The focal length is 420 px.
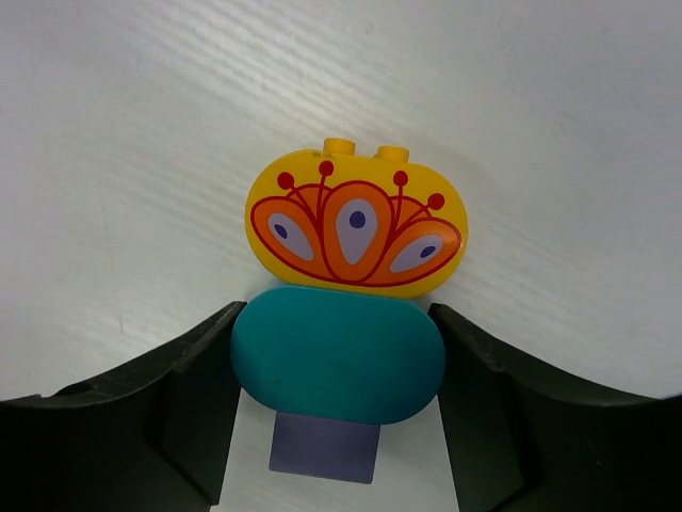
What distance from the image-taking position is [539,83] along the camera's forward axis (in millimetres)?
148

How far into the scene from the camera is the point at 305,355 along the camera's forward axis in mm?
117

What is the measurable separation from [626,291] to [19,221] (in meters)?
0.22

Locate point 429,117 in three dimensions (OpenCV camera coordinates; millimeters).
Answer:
(33, -48, 148)

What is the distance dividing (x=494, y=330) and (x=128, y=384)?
0.406 feet

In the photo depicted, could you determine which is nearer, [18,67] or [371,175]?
[371,175]

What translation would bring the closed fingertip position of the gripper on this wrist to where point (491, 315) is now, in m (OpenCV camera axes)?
(0.057, 0.002, 0.005)

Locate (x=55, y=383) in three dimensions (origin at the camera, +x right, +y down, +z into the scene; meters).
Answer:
(-0.105, 0.048, 0.154)

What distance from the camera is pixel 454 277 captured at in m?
0.15

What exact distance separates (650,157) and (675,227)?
1.08 inches

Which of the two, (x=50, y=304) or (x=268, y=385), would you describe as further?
(x=50, y=304)

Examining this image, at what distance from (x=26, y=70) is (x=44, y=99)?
0.01 m

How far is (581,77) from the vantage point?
148mm

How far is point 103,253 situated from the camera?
0.15 metres

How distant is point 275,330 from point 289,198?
3.7cm

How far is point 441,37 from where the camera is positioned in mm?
146

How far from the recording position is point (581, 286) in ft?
0.50

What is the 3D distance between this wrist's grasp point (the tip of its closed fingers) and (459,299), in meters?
0.04

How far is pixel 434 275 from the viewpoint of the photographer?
0.381ft

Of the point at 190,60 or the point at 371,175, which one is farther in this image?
the point at 190,60

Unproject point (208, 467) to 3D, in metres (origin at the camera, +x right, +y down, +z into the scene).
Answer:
(-0.032, 0.053, 0.104)

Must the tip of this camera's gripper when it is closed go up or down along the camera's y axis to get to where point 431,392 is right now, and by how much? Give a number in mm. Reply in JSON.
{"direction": "down", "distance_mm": 18}

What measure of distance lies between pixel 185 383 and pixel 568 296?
135mm

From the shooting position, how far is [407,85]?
14.7cm

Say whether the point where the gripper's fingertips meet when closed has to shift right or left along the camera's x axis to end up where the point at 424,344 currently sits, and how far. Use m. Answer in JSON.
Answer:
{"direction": "right", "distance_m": 0.024}
